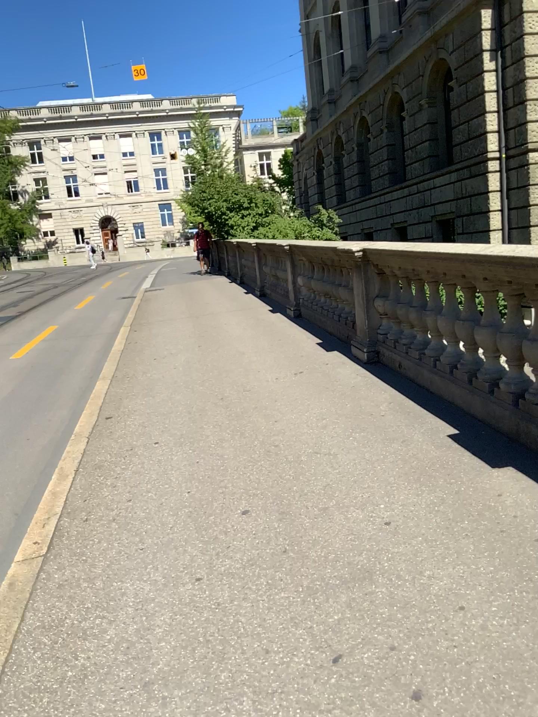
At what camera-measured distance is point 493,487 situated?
9.33ft

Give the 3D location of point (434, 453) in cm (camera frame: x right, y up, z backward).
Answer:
(92, -54, -334)

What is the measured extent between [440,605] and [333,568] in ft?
1.52

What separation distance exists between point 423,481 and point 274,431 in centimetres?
130

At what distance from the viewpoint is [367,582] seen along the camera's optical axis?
7.54ft

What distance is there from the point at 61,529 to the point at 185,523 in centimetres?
64

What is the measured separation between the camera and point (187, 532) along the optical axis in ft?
9.39

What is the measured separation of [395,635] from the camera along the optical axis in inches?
78.5

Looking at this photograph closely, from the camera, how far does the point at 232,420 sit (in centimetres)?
441

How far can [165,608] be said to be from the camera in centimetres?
231

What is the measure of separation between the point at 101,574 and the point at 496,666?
1619 mm

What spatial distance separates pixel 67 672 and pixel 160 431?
7.84 feet

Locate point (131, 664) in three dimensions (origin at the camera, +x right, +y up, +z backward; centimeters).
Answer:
(-47, -104, -203)

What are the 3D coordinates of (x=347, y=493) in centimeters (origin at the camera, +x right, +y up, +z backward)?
(39, -70, -304)

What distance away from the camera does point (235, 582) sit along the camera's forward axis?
95.3 inches

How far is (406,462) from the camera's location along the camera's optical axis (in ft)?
10.8

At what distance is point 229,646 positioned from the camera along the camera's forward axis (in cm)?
205
